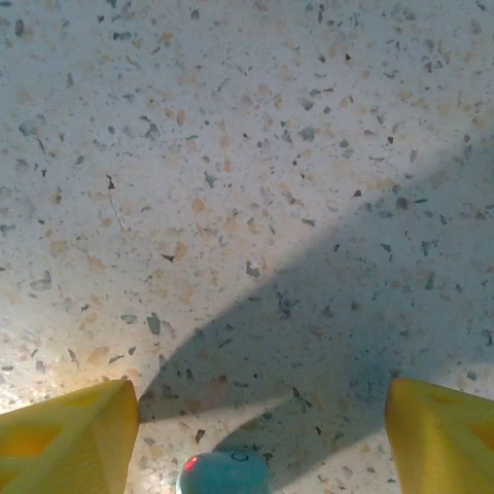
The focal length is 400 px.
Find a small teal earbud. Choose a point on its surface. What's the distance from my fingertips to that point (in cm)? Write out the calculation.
Where the fingertips would meet: pixel (260, 400), depth ≈ 9.3 cm
Small teal earbud: pixel (234, 470), depth ≈ 8.9 cm
Forward = object depth − fingertip depth = 8.9 − 9.3 = -0.4 cm
Right of the fingertips ≈ -0.6 cm
Down from the fingertips ≈ 1.4 cm
Total distance = √(forward² + right² + down²) = √((-0.4)² + (-0.6)² + 1.4²) = 1.6 cm
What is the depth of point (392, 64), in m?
0.098
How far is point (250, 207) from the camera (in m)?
0.096
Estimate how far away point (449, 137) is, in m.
0.100
